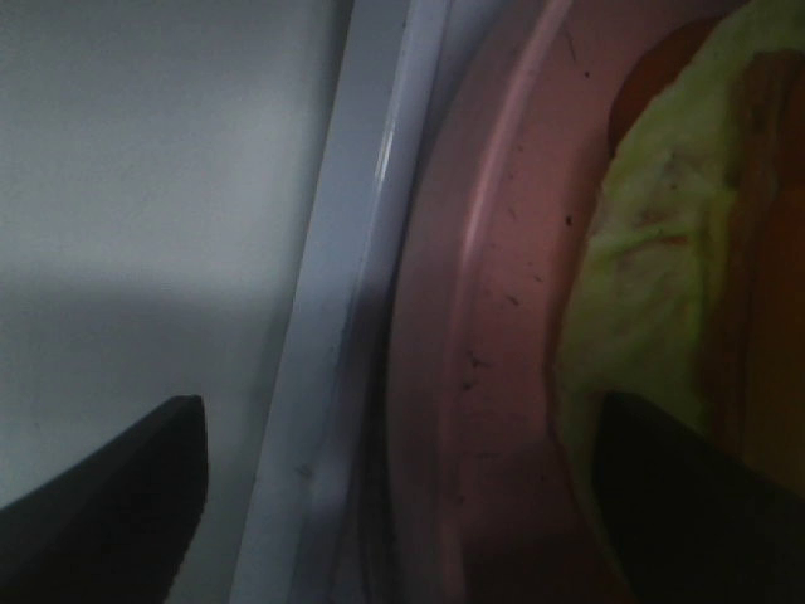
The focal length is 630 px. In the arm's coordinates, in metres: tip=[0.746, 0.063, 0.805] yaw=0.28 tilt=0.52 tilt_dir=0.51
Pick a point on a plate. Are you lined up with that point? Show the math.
Plate: at (486, 327)
Going straight down, the gripper lands at: (400, 440)
Gap right in the picture ≈ 0.012 m
Gap up in the picture ≈ 0.024 m
Picture right, in the arm's axes = (cos(yaw), sin(yaw)) = (cos(0.28), sin(0.28)) = (0.961, 0.276)
Picture up, in the arm's axes = (-sin(yaw), cos(yaw)) = (-0.276, 0.961)
Move = gap right * picture right + gap up * picture up = 0.012 * (0.961, 0.276) + 0.024 * (-0.276, 0.961) = (0.005, 0.026) m
Target = tip + move = (0.746, 0.063) + (0.005, 0.026) = (0.751, 0.089) m
Distance to move = sqrt(0.005^2 + 0.026^2) = 0.026 m
Lined up (within 0.02 m)? 0.026 >= 0.02, so no
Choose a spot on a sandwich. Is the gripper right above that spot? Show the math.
Sandwich: at (660, 253)
Going straight down, the gripper lands at: (400, 440)
Gap right in the picture ≈ 0.043 m
Gap up in the picture ≈ 0.037 m
Picture right, in the arm's axes = (cos(yaw), sin(yaw)) = (cos(0.28), sin(0.28)) = (0.961, 0.276)
Picture up, in the arm's axes = (-sin(yaw), cos(yaw)) = (-0.276, 0.961)
Move = gap right * picture right + gap up * picture up = 0.043 * (0.961, 0.276) + 0.037 * (-0.276, 0.961) = (0.031, 0.047) m
Target = tip + move = (0.746, 0.063) + (0.031, 0.047) = (0.777, 0.110) m
Distance to move = sqrt(0.031^2 + 0.047^2) = 0.056 m
Lined up (within 0.02 m)? 0.056 >= 0.02, so no
